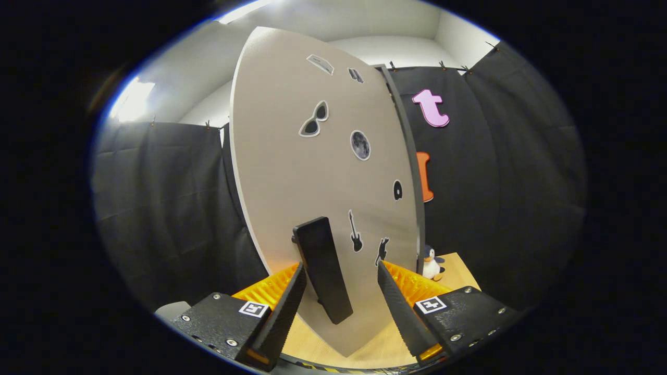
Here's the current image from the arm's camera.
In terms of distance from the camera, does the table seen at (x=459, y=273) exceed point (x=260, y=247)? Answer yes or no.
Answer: Yes.
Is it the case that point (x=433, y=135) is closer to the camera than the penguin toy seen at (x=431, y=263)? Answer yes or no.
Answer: No.
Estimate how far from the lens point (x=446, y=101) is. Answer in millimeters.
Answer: 808 millimeters.
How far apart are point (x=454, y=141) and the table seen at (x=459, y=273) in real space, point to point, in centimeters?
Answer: 88 centimeters.
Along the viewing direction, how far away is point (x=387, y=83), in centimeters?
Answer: 37 centimeters.
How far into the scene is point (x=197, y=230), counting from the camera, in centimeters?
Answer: 77 centimeters.
